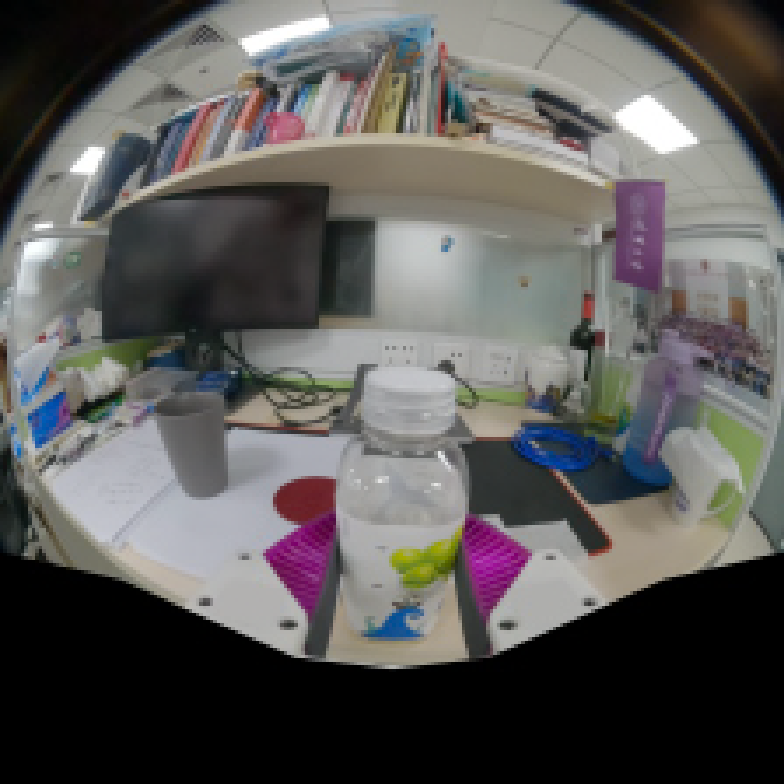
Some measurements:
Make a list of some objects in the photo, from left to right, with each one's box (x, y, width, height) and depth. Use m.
1. black computer monitor: [102, 186, 227, 154]; 0.522 m
2. white paper sheet: [122, 430, 224, 148]; 0.213 m
3. gray cup: [154, 392, 74, 105]; 0.238 m
4. red round coaster: [273, 476, 63, 49]; 0.292 m
5. black mat: [462, 441, 150, 112]; 0.355 m
6. blue coiled cable: [511, 427, 101, 45]; 0.425 m

